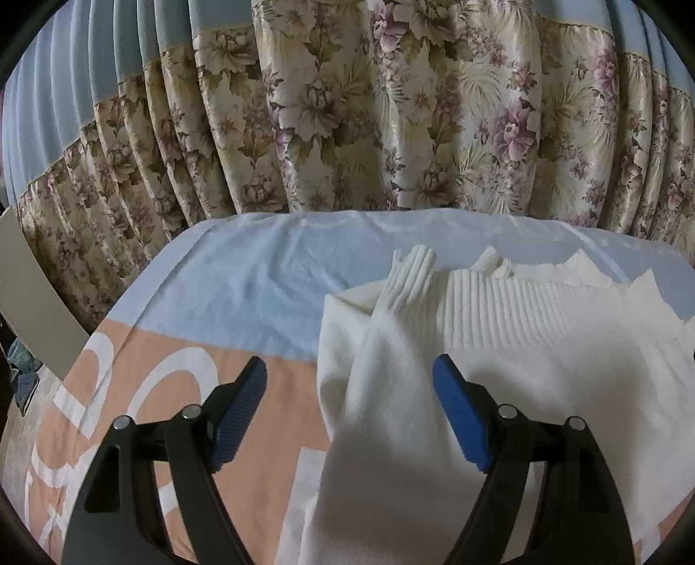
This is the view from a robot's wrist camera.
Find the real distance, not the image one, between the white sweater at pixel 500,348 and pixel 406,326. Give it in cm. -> 7.7 cm
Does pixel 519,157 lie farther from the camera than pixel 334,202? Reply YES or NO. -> NO
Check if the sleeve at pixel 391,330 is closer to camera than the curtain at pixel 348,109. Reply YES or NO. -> YES
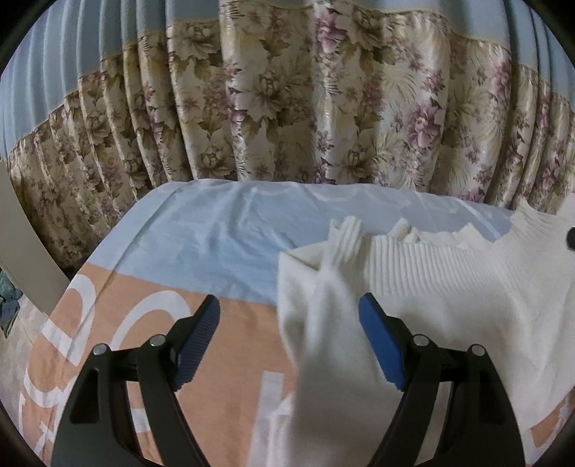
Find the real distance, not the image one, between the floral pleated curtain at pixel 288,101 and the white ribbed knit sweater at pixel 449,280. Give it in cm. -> 53.5 cm
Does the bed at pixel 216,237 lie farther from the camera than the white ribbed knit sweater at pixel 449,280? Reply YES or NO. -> YES
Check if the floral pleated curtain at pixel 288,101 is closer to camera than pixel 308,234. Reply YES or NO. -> NO
